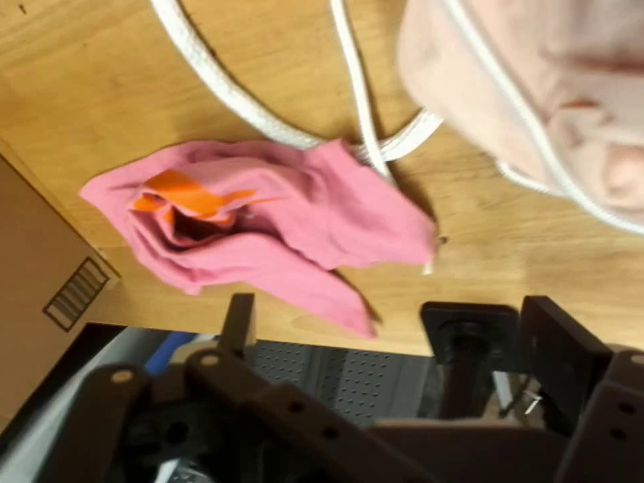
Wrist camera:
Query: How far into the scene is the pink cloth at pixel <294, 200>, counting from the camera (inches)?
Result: 13.0
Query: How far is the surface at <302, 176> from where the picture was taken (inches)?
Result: 12.1
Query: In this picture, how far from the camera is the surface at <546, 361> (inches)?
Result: 5.8
